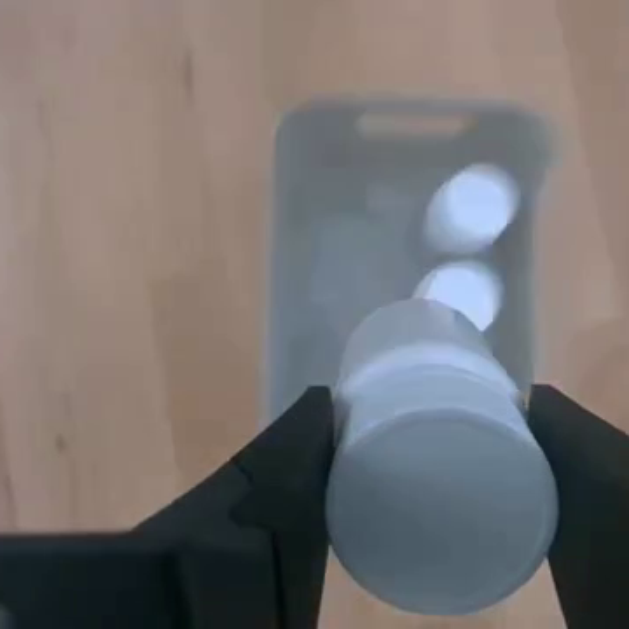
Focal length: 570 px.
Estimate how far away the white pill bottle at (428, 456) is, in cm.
8.2
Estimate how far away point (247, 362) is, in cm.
33.8
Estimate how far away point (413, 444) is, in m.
0.081
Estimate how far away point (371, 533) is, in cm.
8.4
